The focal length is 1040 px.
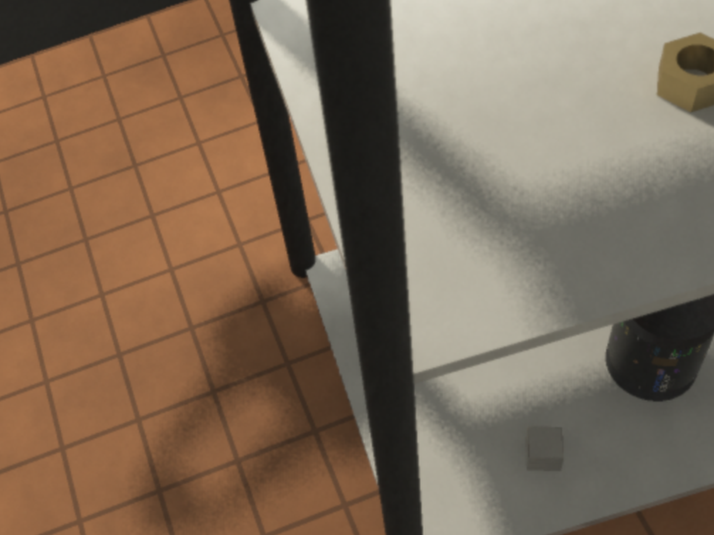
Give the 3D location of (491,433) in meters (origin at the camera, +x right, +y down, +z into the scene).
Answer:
(0.092, 0.114, 0.727)

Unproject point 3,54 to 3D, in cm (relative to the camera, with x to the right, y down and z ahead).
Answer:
(-38.7, -23.3, 111.4)

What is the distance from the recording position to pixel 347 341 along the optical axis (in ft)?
2.537

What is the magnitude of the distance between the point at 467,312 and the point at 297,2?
0.715 feet

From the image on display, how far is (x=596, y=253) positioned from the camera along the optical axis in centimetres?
47.2

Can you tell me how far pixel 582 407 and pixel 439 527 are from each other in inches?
5.15

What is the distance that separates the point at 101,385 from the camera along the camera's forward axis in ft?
2.553

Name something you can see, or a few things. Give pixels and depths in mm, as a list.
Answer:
- nut (699, 58): 519 mm

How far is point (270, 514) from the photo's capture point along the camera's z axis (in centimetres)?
71.6

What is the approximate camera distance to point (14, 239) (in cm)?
85.9

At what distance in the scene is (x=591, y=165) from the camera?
499 mm

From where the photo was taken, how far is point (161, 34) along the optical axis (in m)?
0.978

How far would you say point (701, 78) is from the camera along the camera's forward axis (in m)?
0.500

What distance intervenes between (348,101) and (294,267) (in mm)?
531
